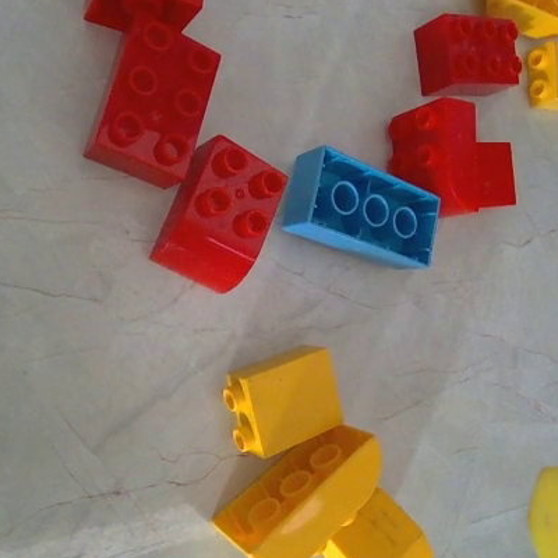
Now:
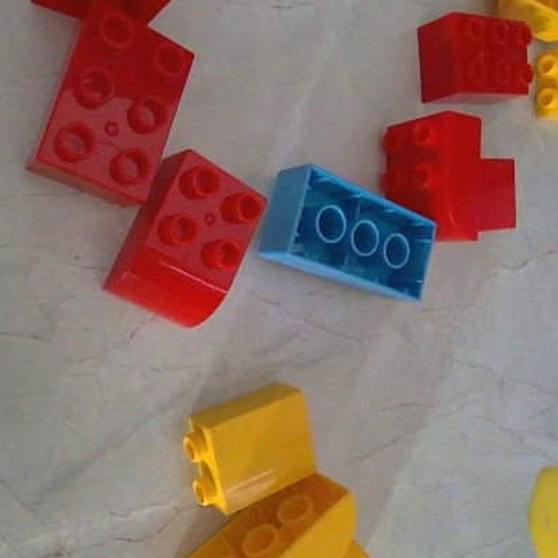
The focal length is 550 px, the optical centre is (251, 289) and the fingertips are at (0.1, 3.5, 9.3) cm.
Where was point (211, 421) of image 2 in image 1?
[247, 374]
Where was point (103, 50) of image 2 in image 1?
[147, 52]
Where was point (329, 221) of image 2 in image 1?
[343, 195]
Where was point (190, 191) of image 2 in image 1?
[222, 169]
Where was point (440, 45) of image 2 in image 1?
[434, 43]
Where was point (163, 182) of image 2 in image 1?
[199, 163]
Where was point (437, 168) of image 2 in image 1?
[437, 147]
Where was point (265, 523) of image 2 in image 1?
[300, 470]
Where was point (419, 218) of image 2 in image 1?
[423, 193]
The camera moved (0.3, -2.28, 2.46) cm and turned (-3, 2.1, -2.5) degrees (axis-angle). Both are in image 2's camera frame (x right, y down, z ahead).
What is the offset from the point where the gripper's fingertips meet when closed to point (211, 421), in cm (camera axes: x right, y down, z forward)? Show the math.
Same point in image 1: (247, 374)
Lens distortion: small
Without the rotation = (247, 374) rotated by (3, -2.1, 2.5) degrees = (224, 344)
Disparity in y = 344 - 421 = -77 px
Pixels from centre = 344 - 289 = 55 px
Depth = (focal length × move down - pixels from centre × move ahead) / disparity = (550 × (-2.28) - 55 × 2.46) / (-77) = (-1254 - 135.3) / (-77) = -1389.3 / (-77) = 18.0 cm
Right of the camera = (x - centre x) × depth / focal length = (211 - 251) × 18.0 / 550 = -1.3 cm
Down from the camera = (y - centre y) × depth / focal length = (421 - 289) × 18.0 / 550 = 4.3 cm
Offset = (right, down, depth) - fingertips = (-1.3, 4.3, 18.0) - (0.1, 3.5, 9.3) = (-1.4, 0.8, 8.7) cm
Is that point where the fingertips would close? no
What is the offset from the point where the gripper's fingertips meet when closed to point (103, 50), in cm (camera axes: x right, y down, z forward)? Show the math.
Same point in image 1: (147, 52)
Lens distortion: small
Without the rotation = (147, 52) rotated by (3, -2.1, 2.5) degrees = (135, 10)
Disparity in y = 10 - 50 = -40 px
Pixels from centre = 10 - 289 = -279 px
Depth = (focal length × move down - pixels from centre × move ahead) / disparity = (550 × (-2.28) - (-279) × 2.46) / (-40) = (-1254 - (-686.34)) / (-40) = -567.66 / (-40) = 14.2 cm
Right of the camera = (x - centre x) × depth / focal length = (103 - 251) × 14.2 / 550 = -3.8 cm
Down from the camera = (y - centre y) × depth / focal length = (50 - 289) × 14.2 / 550 = -6.2 cm
Offset = (right, down, depth) - fingertips = (-3.8, -6.2, 14.2) - (0.1, 3.5, 9.3) = (-3.9, -9.7, 4.9) cm
Is that point where the fingertips would close? no
